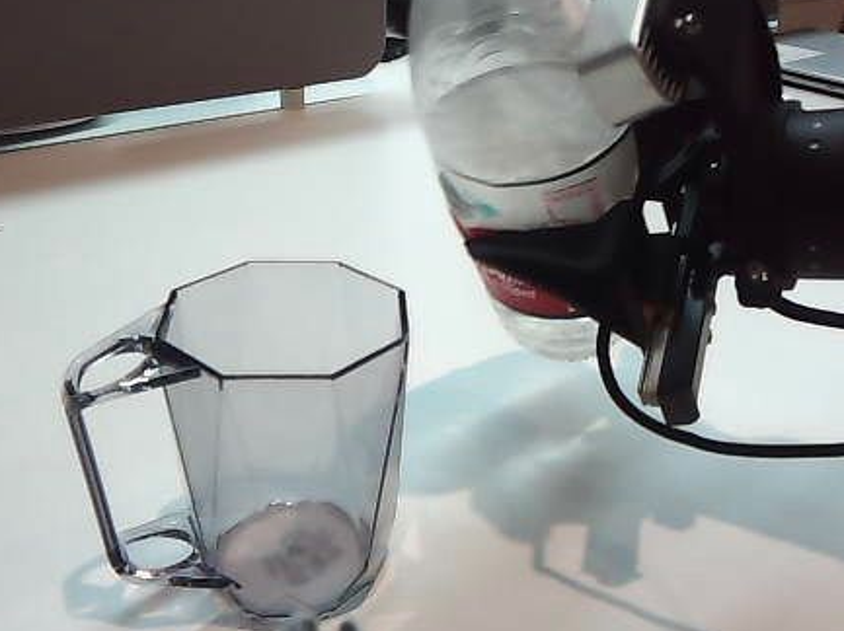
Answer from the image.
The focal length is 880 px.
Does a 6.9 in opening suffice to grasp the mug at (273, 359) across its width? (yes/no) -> yes
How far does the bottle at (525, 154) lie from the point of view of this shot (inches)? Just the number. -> 12
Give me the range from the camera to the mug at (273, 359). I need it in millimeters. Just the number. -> 319
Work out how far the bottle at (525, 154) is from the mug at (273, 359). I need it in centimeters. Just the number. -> 11
